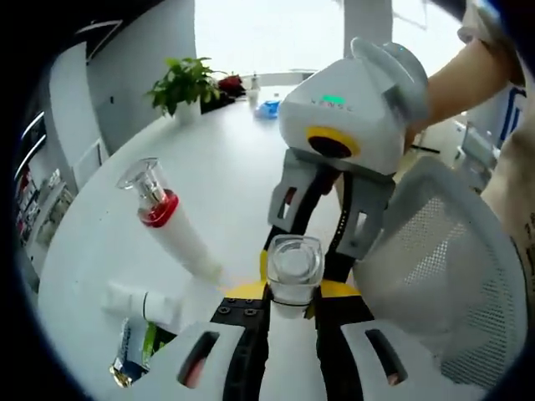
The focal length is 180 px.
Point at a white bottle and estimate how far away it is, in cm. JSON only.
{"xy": [292, 269], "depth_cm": 8.7}
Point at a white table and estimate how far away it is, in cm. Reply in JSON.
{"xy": [226, 166], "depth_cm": 39.4}
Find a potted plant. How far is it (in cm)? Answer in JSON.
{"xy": [185, 83], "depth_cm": 56.2}
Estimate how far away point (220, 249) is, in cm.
24.1
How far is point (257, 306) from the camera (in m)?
0.079
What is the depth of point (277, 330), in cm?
16.3
